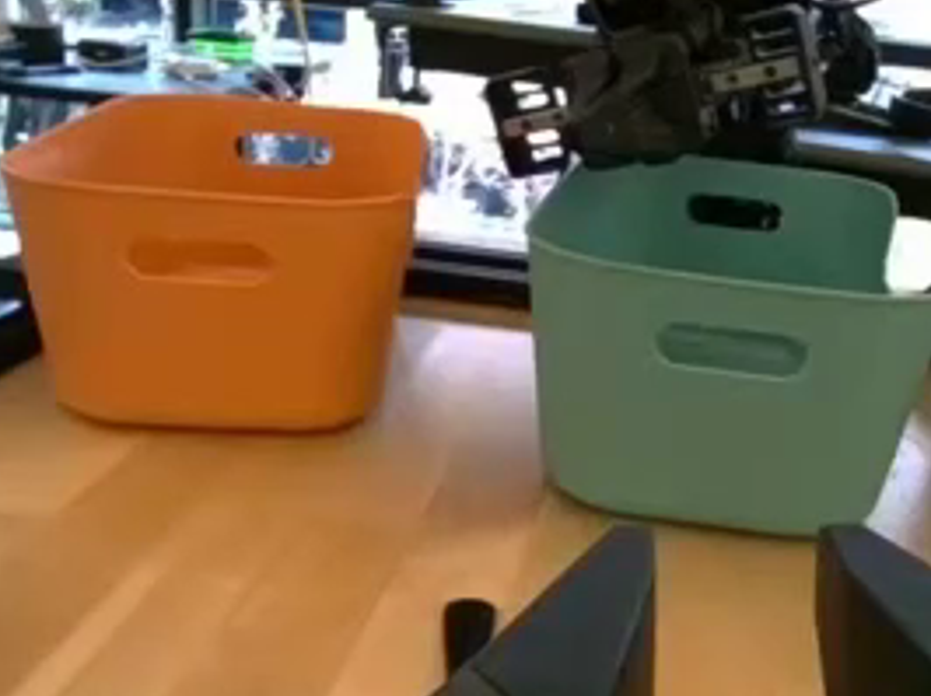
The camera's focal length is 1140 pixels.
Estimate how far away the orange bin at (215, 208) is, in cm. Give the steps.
True size ≈ 17.2 cm
Edge pixels: (21, 251), (402, 271)
Size in the image = √((402 − 21)² + (271 − 251)²) = 382 px
Distance = focal length × true size ÷ size in the image = 1140 × 17.2 ÷ 382 = 51.3 cm
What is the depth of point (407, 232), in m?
0.544
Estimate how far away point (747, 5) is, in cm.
61.2
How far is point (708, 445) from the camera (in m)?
0.475
